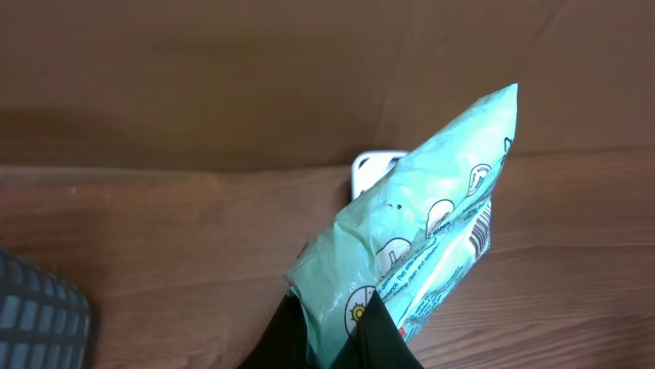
Question: I'd like to know the distance between the surface at (254, 87) and the surface at (433, 66). I need it in cm. Number only.
Answer: 20.1

Question: The surface at (254, 87) is how far from the camera (cm)? Number only.
Answer: 37.9

Question: Say whether the surface at (350, 51) is located less than 15 cm from the camera that shot this. Answer yes or no.
Answer: no

